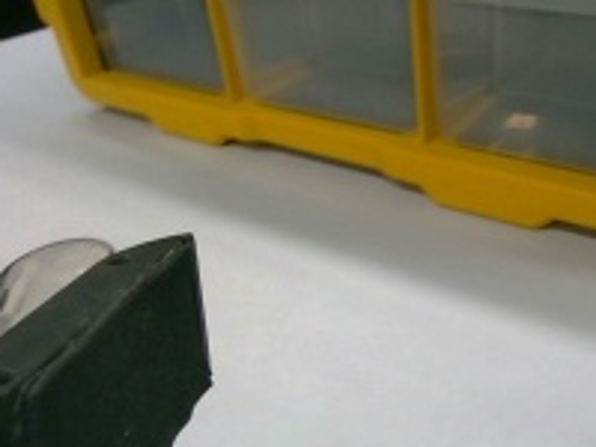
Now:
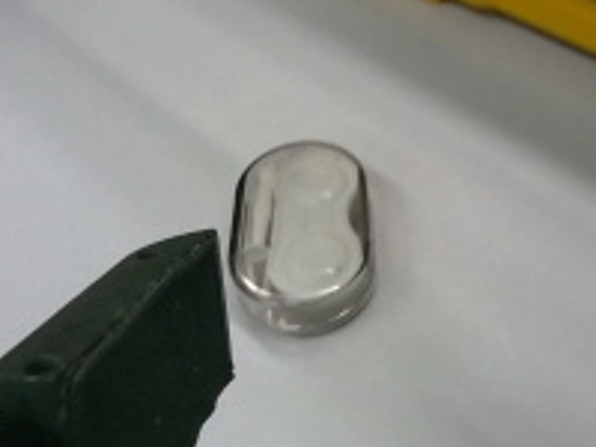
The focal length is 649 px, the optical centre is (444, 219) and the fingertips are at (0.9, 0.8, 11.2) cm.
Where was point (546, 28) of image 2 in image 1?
[301, 148]
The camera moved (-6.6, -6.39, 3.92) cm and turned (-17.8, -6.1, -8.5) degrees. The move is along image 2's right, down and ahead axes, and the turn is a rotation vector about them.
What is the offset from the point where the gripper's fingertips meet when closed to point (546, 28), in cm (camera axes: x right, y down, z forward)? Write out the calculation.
In image 1: (301, 148)
Lens distortion: small
With the camera's turn undone = (301, 148) rotated by (17.8, 6.1, 8.5) degrees = (391, -84)
Parallax in x = 391 - 546 = -155 px
Pixels from centre = 391 - 444 = -53 px
Depth = (focal length · move right - pixels from centre · move ahead) / parallax = (649 · (-6.6) - (-53) · 3.92) / (-155) = (-4283.4 - (-207.76)) / (-155) = -4075.64 / (-155) = 26.3 cm
Right of the camera = (x - centre x) · depth / focal length = (546 - 444) · 26.3 / 649 = 4.1 cm
Down from the camera = (y - centre y) · depth / focal length = (28 - 219) · 26.3 / 649 = -7.7 cm
Offset = (right, down, depth) - fingertips = (4.1, -7.7, 26.3) - (0.9, 0.8, 11.2) = (3.2, -8.5, 15.1) cm
Between the fingers? no
